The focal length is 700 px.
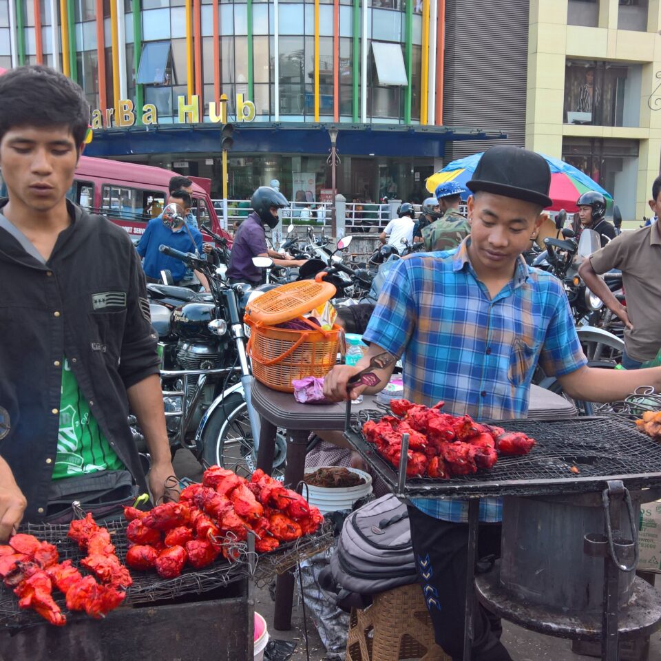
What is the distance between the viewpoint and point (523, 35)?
105 ft

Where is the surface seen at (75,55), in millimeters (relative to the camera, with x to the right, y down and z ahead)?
(-11767, -12688, 32469)

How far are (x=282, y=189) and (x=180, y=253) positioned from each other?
2689 cm

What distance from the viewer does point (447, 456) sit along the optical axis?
2.02 meters

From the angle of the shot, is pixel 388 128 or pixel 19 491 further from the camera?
pixel 388 128

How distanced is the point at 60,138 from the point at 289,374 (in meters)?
1.91

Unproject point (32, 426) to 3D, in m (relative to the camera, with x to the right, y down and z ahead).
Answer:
(-0.85, 0.28, 2.02)

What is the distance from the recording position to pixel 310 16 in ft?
98.2

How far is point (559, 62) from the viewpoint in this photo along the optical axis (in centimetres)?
3166

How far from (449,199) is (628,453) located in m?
5.24

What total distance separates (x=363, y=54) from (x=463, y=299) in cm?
3015

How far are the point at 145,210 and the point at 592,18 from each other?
85.9 feet

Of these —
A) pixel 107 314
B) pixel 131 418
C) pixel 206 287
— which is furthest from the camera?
pixel 206 287

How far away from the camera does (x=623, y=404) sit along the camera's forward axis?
2.96 m

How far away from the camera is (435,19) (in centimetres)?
3075

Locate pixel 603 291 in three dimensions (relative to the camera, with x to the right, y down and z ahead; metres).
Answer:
(2.21, -0.31, 5.69)

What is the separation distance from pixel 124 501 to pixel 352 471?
2.12 metres

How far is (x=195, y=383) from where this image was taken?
540 cm

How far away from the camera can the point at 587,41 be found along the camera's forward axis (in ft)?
103

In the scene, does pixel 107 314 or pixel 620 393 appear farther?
pixel 620 393

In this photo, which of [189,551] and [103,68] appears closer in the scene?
[189,551]

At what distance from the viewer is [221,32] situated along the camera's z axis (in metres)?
30.1

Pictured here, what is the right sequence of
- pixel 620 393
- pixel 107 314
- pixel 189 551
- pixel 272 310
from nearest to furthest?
pixel 189 551 → pixel 107 314 → pixel 620 393 → pixel 272 310
